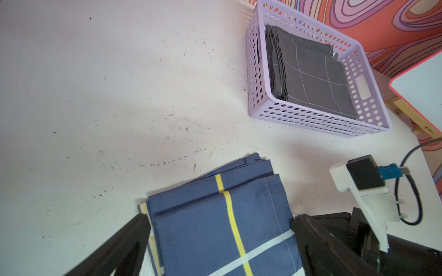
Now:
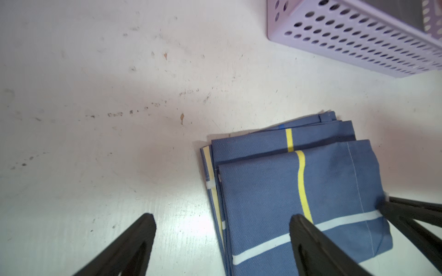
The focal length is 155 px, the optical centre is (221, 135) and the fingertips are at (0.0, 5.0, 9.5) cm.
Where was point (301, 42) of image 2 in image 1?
[271, 119]
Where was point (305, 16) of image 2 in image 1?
[268, 108]
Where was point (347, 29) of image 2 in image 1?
[296, 113]
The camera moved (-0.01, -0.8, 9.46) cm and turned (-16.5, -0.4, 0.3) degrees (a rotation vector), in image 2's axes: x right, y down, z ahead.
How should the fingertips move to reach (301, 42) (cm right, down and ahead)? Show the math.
Same point in image 1: (271, 119)
Lens distortion: small, but non-square pixels can throw off triangulation
Depth ~ 20.3 cm
Right of the camera ~ 10.6 cm
Down from the camera ~ -11.5 cm
Offset = (right, down, depth) - fingertips = (10.6, -11.5, 20.3) - (0.0, 5.0, 9.5) = (10.6, -16.5, 10.8) cm
Between the fingers? no
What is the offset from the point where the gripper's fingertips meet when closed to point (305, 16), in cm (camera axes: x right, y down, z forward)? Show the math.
Same point in image 1: (268, 108)
Lens distortion: small, but non-square pixels can throw off triangulation
Depth ~ 16.0 cm
Right of the camera ~ 8.7 cm
Down from the camera ~ -11.6 cm
Offset = (right, down, depth) - fingertips = (8.7, -11.6, 16.0) - (0.0, 5.0, 9.5) = (8.7, -16.6, 6.5) cm
Between the fingers? no
